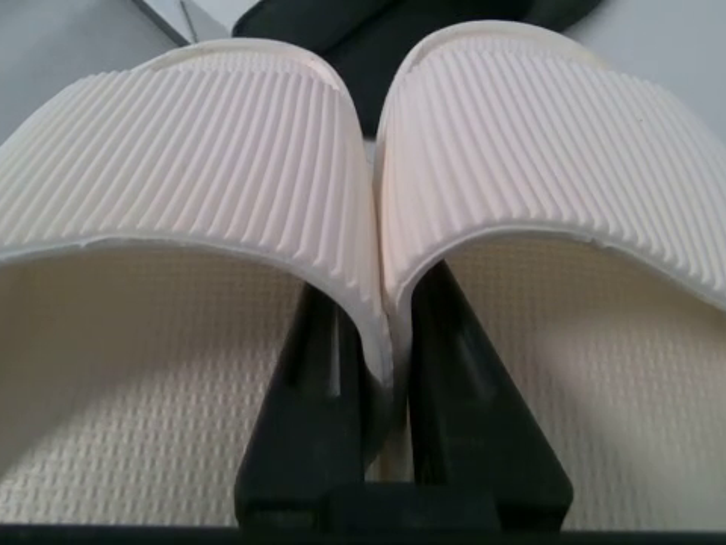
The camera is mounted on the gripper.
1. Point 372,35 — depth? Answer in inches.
12.2
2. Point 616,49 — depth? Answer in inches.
12.6
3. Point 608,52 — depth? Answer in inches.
12.5
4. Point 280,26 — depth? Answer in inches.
12.6
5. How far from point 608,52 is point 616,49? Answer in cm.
0.6
